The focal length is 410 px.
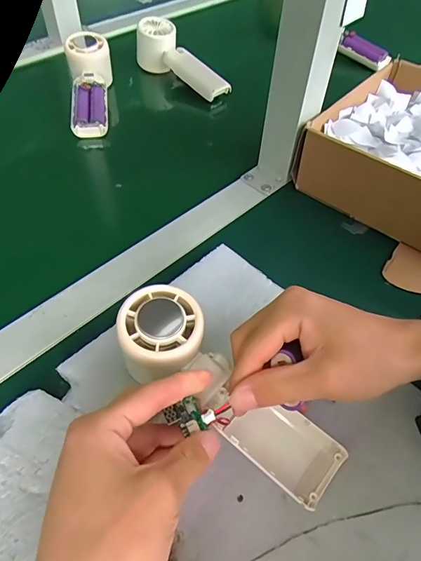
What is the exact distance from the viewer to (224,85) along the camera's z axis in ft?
1.80

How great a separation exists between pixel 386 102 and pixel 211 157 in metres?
0.25

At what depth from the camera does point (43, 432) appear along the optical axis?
0.872ft

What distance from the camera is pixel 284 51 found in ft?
1.17

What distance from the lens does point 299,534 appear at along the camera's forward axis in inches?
9.41

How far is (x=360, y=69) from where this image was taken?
2.134 feet

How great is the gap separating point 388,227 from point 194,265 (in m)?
0.19

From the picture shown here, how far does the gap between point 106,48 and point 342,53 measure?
368 millimetres

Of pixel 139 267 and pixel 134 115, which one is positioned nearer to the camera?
pixel 139 267

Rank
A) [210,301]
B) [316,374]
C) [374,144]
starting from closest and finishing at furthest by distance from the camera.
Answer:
[316,374] → [210,301] → [374,144]

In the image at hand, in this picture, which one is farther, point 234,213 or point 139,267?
point 234,213

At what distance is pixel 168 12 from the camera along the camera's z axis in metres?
0.77

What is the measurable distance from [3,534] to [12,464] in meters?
0.04

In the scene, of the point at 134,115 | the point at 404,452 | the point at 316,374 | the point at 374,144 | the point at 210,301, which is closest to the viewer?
the point at 316,374

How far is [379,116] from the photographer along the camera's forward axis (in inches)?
17.62

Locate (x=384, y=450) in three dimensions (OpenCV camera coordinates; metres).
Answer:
(0.116, 0.114, 0.272)

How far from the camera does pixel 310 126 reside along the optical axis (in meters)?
0.39

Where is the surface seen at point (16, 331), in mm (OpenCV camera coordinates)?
(-154, 40, 323)

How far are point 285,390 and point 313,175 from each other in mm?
261

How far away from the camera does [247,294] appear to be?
34.1 cm

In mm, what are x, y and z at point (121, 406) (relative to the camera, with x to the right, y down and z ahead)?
(-45, 64, 208)

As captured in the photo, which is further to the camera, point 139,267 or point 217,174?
point 217,174

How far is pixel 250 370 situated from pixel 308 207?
24.7cm
